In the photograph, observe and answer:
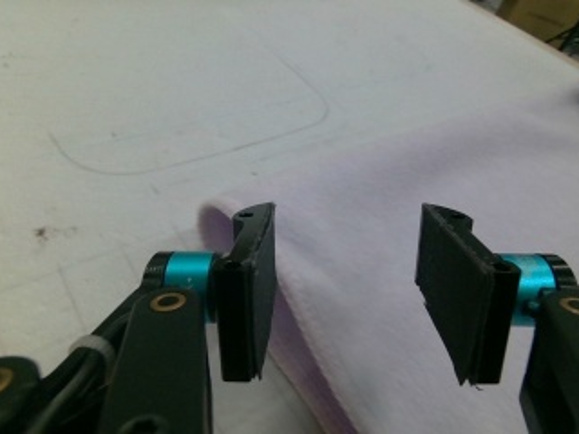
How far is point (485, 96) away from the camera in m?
0.29

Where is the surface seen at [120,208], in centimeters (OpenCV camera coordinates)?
(-6.4, -0.3, 15.3)

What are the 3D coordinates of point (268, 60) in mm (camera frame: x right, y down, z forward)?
(-13, -103, 258)

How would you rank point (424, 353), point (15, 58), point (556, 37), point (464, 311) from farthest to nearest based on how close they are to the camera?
point (556, 37), point (15, 58), point (424, 353), point (464, 311)

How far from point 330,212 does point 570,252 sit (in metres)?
0.13

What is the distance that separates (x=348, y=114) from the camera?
23.3cm

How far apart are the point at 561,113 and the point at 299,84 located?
8.61 inches

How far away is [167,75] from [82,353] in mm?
190

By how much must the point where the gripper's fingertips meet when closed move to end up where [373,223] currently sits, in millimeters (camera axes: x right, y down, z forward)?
(22, -5, 60)

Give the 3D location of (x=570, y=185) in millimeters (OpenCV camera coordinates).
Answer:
(174, -20, 232)

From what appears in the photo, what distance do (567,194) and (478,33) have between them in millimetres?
250

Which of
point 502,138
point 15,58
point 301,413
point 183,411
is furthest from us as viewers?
point 502,138

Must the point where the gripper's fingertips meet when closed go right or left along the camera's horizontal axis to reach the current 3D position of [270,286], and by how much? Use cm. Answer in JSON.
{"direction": "left", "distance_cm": 2.0}

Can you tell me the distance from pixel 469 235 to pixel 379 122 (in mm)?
165

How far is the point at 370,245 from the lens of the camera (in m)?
0.16

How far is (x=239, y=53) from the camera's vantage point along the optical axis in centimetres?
25.5

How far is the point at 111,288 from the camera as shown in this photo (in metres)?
0.13

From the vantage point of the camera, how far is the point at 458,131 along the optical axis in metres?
0.24

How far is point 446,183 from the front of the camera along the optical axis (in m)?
0.20

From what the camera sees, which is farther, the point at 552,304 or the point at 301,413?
the point at 301,413

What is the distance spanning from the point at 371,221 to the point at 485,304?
4.14 inches

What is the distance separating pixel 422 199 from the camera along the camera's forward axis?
0.19 metres

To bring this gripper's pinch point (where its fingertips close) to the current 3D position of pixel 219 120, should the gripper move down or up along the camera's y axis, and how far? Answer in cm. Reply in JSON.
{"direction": "up", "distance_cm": 5.7}

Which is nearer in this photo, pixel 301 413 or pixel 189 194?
pixel 301 413

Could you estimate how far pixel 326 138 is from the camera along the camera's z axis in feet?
0.70

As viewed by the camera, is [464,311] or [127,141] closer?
[464,311]

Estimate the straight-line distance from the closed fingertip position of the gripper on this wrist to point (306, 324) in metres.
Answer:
0.03
